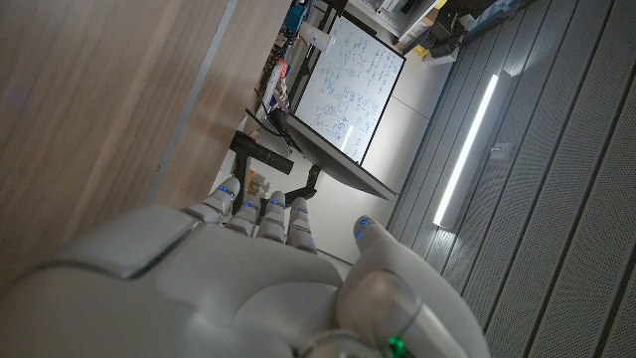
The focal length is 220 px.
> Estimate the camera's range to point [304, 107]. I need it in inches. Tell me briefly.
The range from the camera to point [304, 107] is 79.0 in.
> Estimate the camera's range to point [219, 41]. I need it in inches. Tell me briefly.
The range from the camera to point [219, 41] is 9.0 in.
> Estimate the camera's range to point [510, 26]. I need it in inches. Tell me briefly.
The range from the camera to point [510, 26] is 78.3 in.
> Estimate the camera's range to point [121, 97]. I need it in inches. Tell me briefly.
The range from the camera to point [121, 97] is 5.3 in.
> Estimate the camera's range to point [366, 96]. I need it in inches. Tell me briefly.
The range from the camera to point [366, 96] is 83.4 in.
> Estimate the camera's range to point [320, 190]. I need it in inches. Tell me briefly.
The range from the camera to point [320, 190] is 92.8 in.
